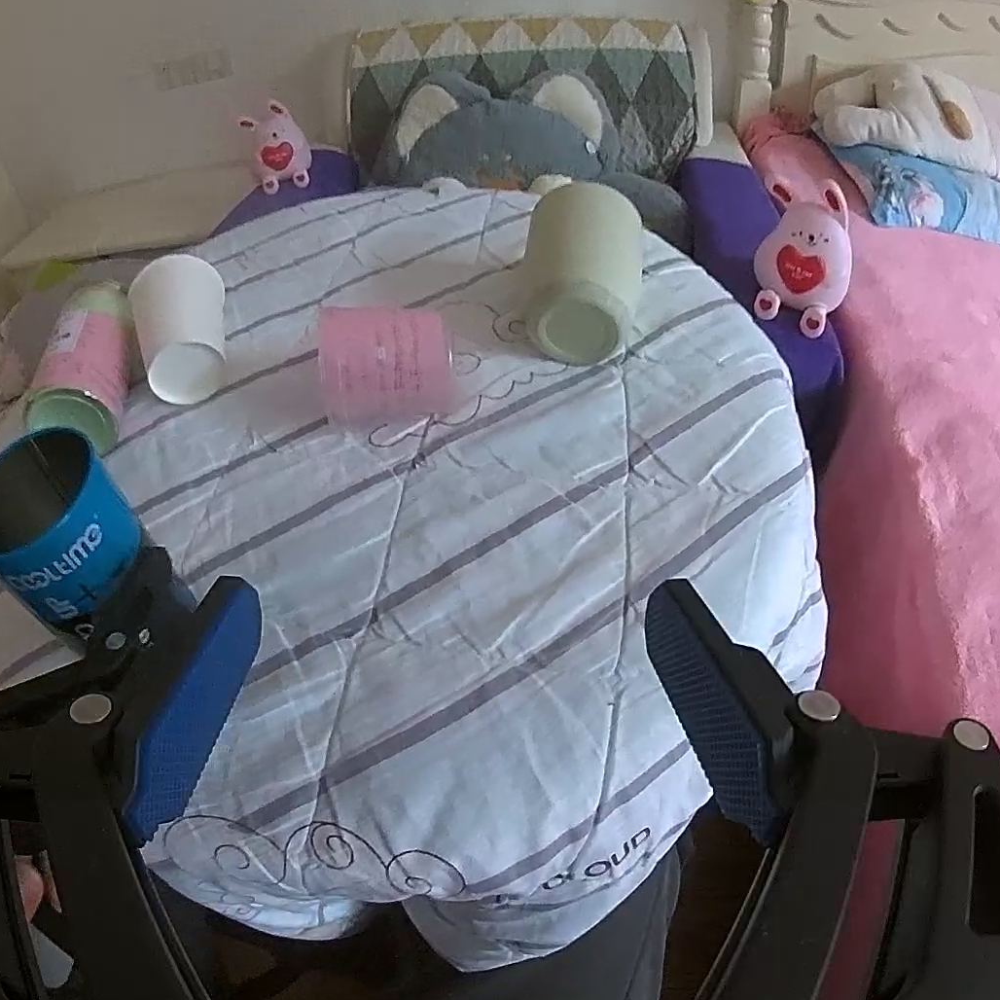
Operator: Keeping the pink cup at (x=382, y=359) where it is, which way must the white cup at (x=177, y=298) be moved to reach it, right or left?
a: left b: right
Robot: b: right
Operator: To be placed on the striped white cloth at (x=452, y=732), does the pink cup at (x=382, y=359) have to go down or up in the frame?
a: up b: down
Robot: b: down
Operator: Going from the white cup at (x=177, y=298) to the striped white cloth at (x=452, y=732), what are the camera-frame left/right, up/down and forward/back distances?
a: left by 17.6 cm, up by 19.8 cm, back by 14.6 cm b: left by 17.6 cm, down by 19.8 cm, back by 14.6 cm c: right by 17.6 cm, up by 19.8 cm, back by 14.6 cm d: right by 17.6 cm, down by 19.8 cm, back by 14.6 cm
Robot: d: right by 17.6 cm, down by 19.8 cm, back by 14.6 cm
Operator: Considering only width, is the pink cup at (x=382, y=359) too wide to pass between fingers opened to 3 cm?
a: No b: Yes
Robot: b: Yes
